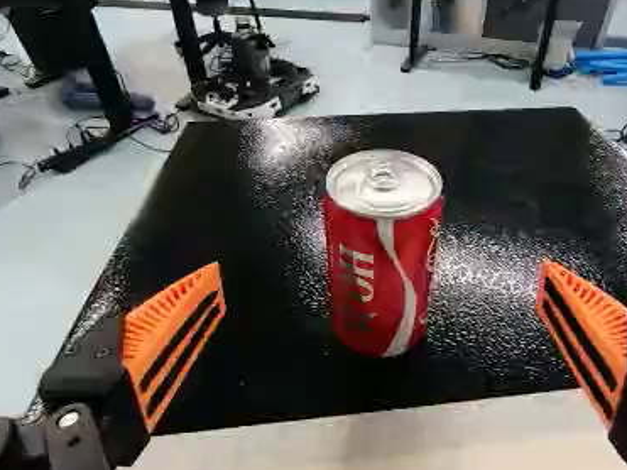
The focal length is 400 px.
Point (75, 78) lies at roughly 286.4 cm from the camera.
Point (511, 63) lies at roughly 265.3 cm from the camera.
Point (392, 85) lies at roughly 249.7 cm from the camera.
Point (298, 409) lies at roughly 22.2 cm from the camera.
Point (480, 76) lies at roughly 253.7 cm from the camera.
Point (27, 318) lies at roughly 135.5 cm from the camera.
